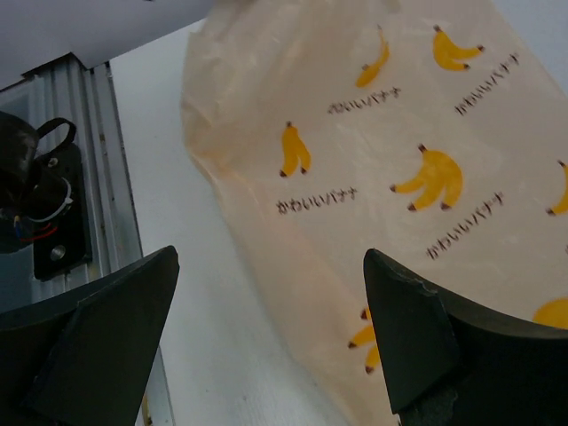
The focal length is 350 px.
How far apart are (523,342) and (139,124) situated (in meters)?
0.534

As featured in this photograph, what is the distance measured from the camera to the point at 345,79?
1.382 feet

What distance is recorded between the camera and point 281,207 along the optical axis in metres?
0.381

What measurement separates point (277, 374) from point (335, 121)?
28.2 centimetres

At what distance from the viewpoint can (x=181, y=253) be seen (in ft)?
1.290

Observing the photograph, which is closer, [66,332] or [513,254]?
[66,332]

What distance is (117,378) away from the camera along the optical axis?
0.099 metres

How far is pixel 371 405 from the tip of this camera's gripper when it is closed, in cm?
21.6

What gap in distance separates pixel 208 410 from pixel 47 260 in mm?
270

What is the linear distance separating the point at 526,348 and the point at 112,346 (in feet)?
0.315

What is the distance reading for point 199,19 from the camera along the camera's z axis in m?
0.618

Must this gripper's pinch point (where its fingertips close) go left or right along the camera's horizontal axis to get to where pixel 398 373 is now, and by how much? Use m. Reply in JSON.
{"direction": "right", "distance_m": 0.042}

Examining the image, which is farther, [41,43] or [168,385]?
[41,43]

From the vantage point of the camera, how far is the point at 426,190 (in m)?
0.359

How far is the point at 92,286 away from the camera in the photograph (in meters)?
0.100

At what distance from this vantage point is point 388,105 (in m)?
0.410

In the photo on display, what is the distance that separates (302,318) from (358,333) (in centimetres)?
5.5

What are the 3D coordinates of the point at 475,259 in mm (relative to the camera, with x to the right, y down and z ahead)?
(180, 39, 325)

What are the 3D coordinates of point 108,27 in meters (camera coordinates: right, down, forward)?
(-0.297, -0.322, 0.582)

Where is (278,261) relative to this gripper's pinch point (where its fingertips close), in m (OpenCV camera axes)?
(0.000, 0.028, 0.214)

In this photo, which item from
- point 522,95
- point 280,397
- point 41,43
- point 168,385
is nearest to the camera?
point 280,397

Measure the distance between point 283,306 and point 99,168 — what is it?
34.1 centimetres

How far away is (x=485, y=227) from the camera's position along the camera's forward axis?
336 mm

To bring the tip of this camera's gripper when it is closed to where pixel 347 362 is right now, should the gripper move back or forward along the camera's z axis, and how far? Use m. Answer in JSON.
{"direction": "forward", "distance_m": 0.160}

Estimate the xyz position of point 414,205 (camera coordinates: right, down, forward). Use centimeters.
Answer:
(13.3, -1.3, 35.6)

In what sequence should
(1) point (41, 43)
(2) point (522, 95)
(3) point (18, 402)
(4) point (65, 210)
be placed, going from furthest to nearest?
(1) point (41, 43) > (4) point (65, 210) > (2) point (522, 95) > (3) point (18, 402)
